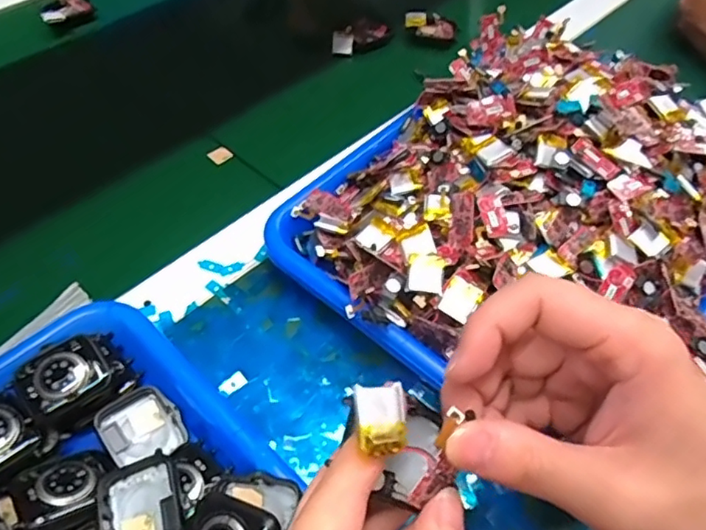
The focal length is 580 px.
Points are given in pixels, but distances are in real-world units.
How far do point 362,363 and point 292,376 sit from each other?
0.042m

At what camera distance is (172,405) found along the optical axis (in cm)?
31.8

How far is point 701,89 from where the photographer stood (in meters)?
0.549

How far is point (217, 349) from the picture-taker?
35.1 cm

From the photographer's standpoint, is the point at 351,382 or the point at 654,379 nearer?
the point at 654,379

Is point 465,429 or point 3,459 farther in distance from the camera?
point 3,459

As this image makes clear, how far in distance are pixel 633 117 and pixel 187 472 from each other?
332mm

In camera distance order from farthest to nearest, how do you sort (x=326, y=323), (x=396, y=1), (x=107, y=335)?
(x=396, y=1) > (x=326, y=323) > (x=107, y=335)

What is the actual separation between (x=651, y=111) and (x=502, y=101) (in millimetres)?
101

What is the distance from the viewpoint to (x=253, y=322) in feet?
1.194

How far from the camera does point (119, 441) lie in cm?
30.7

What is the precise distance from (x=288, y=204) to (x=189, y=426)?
0.492 feet

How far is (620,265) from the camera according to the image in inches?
12.15

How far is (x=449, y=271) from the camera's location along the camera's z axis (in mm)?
326

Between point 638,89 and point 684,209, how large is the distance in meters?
0.089

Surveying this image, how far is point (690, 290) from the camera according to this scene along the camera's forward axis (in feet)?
1.104

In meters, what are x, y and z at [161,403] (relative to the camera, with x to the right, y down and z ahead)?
(-0.104, 0.075, 0.319)

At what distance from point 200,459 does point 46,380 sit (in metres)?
0.089

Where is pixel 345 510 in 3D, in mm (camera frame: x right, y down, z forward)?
(-2, 76, 180)

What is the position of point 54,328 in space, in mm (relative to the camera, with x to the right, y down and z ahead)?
(-163, 35, 321)

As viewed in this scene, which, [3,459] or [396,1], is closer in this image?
[3,459]

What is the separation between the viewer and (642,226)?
327 millimetres

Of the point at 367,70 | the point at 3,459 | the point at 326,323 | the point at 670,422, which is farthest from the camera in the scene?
the point at 367,70
